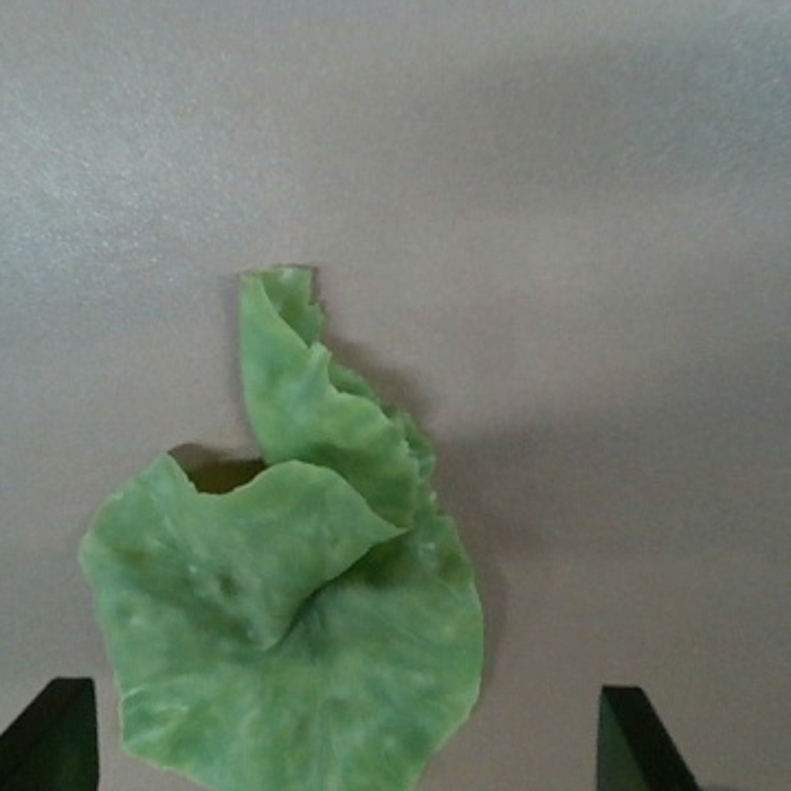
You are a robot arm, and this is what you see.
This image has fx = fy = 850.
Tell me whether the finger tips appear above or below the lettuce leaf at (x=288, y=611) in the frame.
Below
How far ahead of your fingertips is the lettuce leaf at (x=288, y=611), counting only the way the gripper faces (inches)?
About 2.1 inches
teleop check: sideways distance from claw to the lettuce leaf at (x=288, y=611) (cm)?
1.9 centimetres to the left
